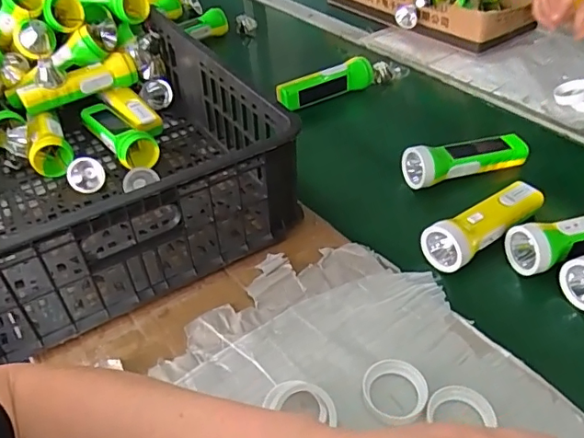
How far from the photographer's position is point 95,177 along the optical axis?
63.9 centimetres

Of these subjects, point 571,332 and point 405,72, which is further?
point 405,72

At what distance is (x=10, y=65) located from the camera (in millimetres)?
664

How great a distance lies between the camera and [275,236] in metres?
0.57

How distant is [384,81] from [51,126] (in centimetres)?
48.5

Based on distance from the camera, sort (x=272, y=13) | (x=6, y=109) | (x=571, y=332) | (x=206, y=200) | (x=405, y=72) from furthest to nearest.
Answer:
(x=272, y=13), (x=405, y=72), (x=6, y=109), (x=206, y=200), (x=571, y=332)

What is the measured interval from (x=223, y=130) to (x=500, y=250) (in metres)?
0.37

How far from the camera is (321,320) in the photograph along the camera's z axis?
499 millimetres

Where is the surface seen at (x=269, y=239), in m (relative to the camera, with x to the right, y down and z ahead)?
(-0.025, 0.023, 0.571)

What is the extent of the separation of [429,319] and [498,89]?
1.398ft

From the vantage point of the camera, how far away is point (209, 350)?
478mm

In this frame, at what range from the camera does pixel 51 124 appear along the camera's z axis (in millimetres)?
646

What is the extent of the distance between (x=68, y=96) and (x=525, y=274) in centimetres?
58.5

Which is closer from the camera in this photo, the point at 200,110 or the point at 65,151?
the point at 65,151

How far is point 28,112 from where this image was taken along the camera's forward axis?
0.66 metres

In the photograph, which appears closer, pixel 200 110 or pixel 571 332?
pixel 571 332

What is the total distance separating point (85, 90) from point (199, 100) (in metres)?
0.15

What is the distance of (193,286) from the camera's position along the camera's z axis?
0.53 metres

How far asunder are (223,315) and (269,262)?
0.08 m

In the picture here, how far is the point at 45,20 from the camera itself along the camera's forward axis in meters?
0.62

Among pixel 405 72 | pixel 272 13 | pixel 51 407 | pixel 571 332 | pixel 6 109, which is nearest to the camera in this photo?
pixel 51 407

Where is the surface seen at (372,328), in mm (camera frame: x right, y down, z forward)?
(75, 103, 487)

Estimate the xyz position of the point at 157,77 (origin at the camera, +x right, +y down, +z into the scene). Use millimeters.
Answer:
(-190, -199, 732)
